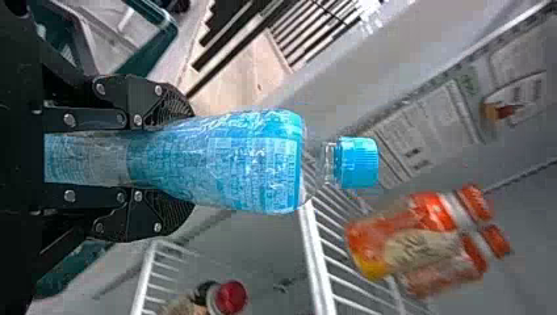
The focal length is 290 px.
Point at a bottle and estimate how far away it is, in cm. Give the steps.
Pixel: (406, 238)
Endpoints: (350, 252), (489, 206)
Apparent size = √((489 - 350)² + (252 - 206)²) = 146 px
Real size ≈ 12.9 cm
Distance from the camera = focal length · real size / apparent size = 290 · 12.9 / 146 = 25.6 cm
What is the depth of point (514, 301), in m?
0.409
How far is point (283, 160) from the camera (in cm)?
13.6
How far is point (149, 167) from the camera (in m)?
0.147
